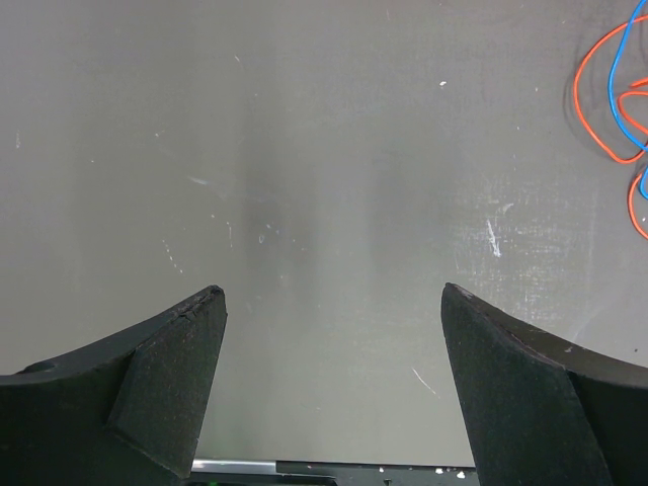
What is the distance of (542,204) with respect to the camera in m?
0.276

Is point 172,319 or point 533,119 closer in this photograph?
point 172,319

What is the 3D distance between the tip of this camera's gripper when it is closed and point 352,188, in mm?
147

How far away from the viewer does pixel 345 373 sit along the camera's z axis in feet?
0.984

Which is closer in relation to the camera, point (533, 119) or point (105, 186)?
point (533, 119)

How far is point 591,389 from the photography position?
0.061 m

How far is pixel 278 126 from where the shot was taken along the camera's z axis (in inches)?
11.06

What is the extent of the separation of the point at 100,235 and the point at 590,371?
319 millimetres

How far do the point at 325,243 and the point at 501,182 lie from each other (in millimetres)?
131

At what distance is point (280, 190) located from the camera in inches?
11.27

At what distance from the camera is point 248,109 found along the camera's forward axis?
0.921ft

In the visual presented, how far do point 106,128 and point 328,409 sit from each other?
0.269 m

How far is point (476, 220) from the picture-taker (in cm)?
28.0

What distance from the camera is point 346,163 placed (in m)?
0.281

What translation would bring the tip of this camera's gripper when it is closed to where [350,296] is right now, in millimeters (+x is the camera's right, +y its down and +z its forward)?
(15, 20, 143)

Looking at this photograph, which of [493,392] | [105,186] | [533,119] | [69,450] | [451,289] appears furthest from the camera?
[105,186]

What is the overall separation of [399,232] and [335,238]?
46 mm

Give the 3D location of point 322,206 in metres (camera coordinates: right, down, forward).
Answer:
(-0.005, -0.027, 0.286)

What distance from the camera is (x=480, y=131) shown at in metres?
0.273

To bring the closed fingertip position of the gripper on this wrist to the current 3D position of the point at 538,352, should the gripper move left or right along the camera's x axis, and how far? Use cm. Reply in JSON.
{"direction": "right", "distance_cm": 4.3}

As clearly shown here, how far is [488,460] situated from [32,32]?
1.236ft

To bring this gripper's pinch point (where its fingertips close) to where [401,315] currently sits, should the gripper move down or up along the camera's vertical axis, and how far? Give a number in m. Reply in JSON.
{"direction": "down", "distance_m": 0.034}

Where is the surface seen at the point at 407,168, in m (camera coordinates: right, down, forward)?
(0.055, -0.053, 0.279)

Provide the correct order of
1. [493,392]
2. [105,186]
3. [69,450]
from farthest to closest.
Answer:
[105,186]
[493,392]
[69,450]

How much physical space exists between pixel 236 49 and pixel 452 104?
0.511 feet

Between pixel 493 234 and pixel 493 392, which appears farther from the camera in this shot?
pixel 493 234

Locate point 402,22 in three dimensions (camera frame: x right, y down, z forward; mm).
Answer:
(50, -151, 267)
